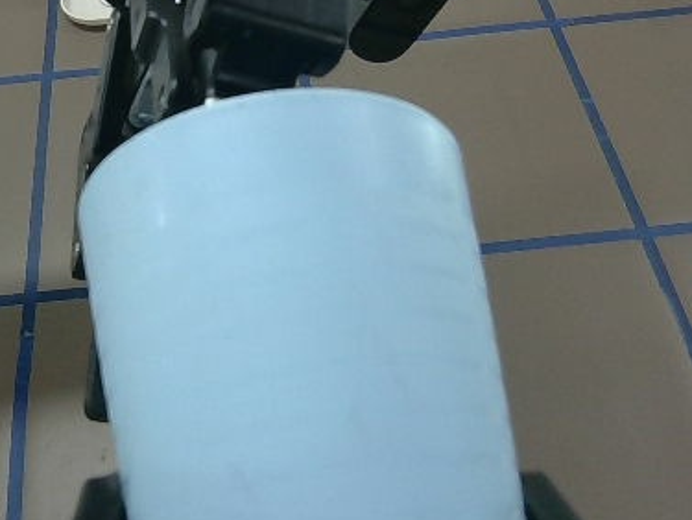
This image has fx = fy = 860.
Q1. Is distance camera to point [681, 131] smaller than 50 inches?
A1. Yep.

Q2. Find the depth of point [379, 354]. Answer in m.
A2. 0.130 meters.

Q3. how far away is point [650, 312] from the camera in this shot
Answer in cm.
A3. 65.4 centimeters.

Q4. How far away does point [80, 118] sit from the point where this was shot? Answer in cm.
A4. 74.5 centimeters.

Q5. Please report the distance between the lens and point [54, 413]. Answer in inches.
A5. 23.4 inches.

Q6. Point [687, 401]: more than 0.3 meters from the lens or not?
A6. Yep.

